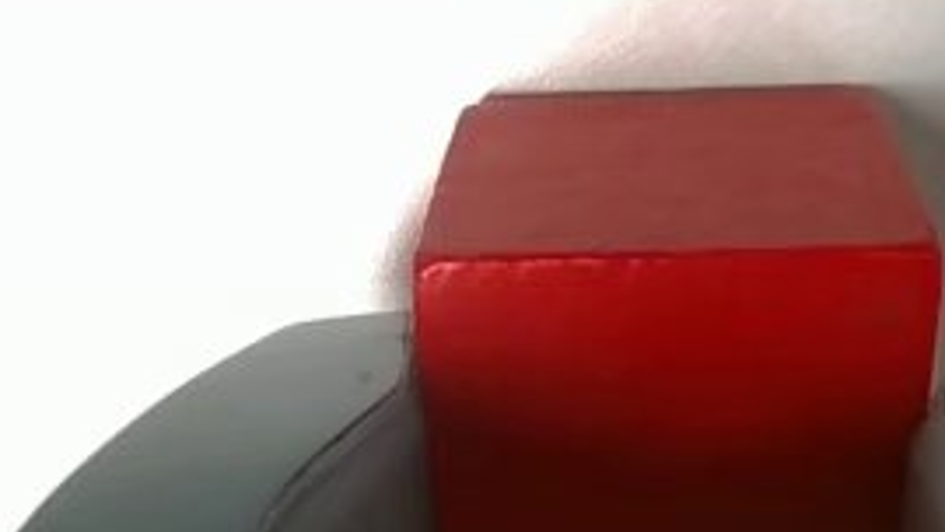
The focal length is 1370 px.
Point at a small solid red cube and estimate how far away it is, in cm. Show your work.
Position in the image: (673, 288)
Opposite edges: (418, 372), (929, 372)
Size in pixels = 929 - 418 = 511 px
Physical size ≈ 3.9 cm
Distance = focal length × physical size / size in pixels = 1370 × 3.9 / 511 = 10.5 cm
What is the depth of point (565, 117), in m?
0.134
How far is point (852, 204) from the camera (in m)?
0.105
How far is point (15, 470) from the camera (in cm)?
17.7
